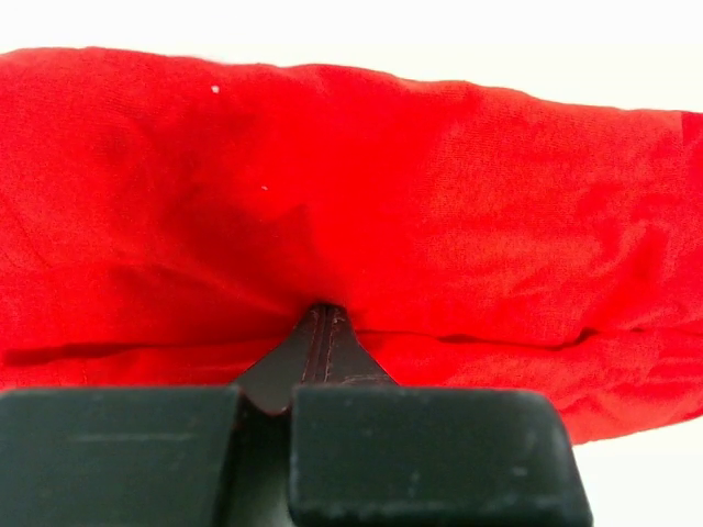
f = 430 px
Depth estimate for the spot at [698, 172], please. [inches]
5.7 inches
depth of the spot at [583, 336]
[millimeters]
171 millimeters
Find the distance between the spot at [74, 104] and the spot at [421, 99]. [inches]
3.5 inches
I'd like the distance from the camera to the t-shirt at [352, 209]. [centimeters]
12.9 centimeters
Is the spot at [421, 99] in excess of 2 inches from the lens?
Yes
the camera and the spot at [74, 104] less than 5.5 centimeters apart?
No
